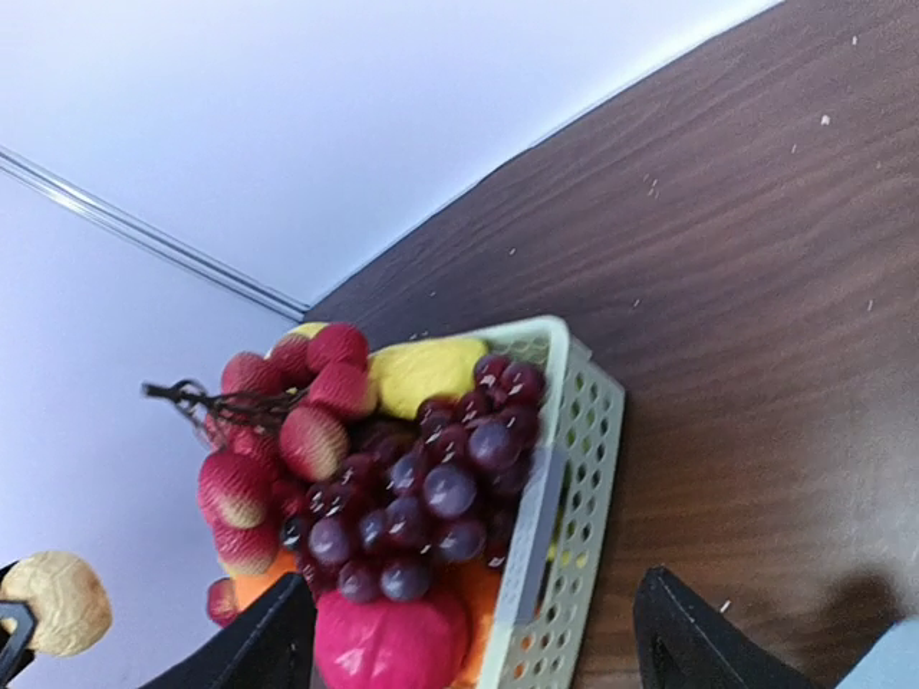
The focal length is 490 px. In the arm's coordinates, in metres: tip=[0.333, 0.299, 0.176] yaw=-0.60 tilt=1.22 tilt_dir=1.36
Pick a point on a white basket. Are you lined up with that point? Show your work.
White basket: at (534, 642)
Spot straight below the gripper: (729, 601)
Gap right in the picture ≈ -0.077 m
Gap up in the picture ≈ -0.006 m
Picture right, in the arm's axes = (cos(yaw), sin(yaw)) = (cos(-0.60), sin(-0.60)) = (0.825, -0.565)
Picture up, in the arm's axes = (-sin(yaw), cos(yaw)) = (0.565, 0.825)
Move = gap right × picture right + gap up × picture up = -0.077 × (0.825, -0.565) + (-0.006) × (0.565, 0.825) = (-0.067, 0.039) m
New position = tip + move = (0.333, 0.299) + (-0.067, 0.039) = (0.266, 0.338) m
Distance to move = √((-0.067)² + 0.039²) = 0.078 m
Lined up (within 0.02 m)? 0.078 ≥ 0.02, so no
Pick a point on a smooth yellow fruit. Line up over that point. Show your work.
Smooth yellow fruit: at (412, 372)
Spot straight below the gripper: (729, 601)
Gap right in the picture ≈ -0.103 m
Gap up in the picture ≈ 0.132 m
Picture right, in the arm's axes = (cos(yaw), sin(yaw)) = (cos(-0.60), sin(-0.60)) = (0.825, -0.565)
Picture up, in the arm's axes = (-sin(yaw), cos(yaw)) = (0.565, 0.825)
Move = gap right × picture right + gap up × picture up = -0.103 × (0.825, -0.565) + 0.132 × (0.565, 0.825) = (-0.010, 0.167) m
New position = tip + move = (0.333, 0.299) + (-0.010, 0.167) = (0.323, 0.466) m
Distance to move = √((-0.010)² + 0.167²) = 0.167 m
Lined up before the move (within 0.02 m)? 0.167 ≥ 0.02, so no
